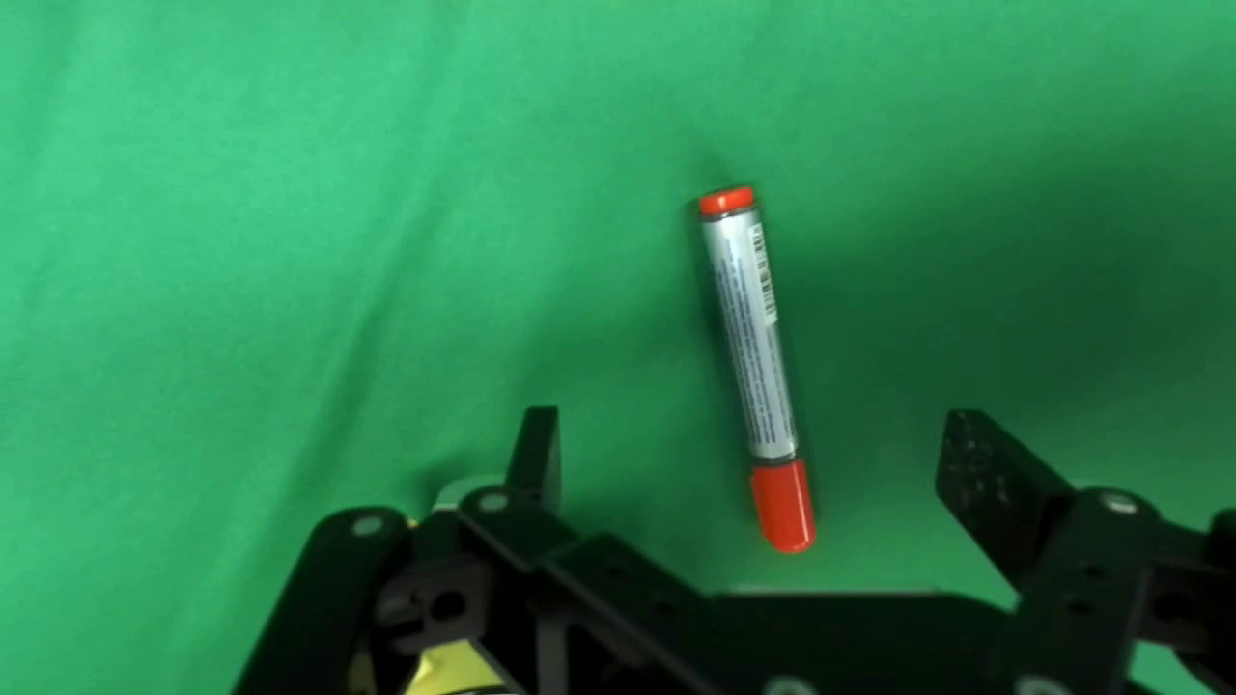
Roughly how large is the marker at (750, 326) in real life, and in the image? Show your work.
Physical size ≈ 12.8 cm
Endpoints: (725, 189), (793, 553)
Apparent size = √((793 - 725)² + (553 - 189)²) = 370 px
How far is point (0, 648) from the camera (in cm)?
24.8
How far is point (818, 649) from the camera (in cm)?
8.5
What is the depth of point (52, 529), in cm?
23.8
